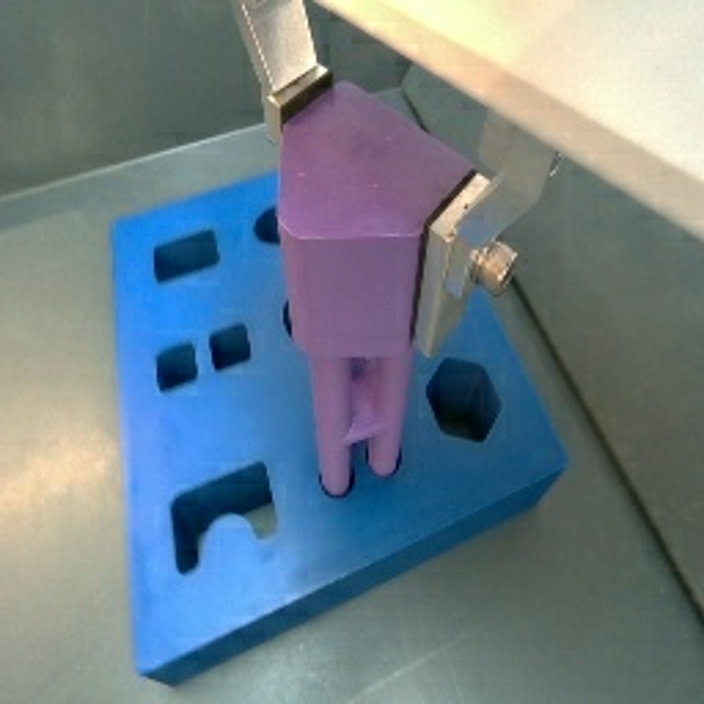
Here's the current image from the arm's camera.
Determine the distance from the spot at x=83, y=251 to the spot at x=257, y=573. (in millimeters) Around 278 millimeters, point to point.
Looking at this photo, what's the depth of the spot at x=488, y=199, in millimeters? The depth is 109 millimeters.
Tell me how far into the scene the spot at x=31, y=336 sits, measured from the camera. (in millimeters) About 322 millimeters.
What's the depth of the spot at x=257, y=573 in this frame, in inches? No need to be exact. It's roughly 8 inches from the lens.
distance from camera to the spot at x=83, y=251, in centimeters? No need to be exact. That's 36 centimeters.
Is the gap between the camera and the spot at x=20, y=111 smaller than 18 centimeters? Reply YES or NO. NO
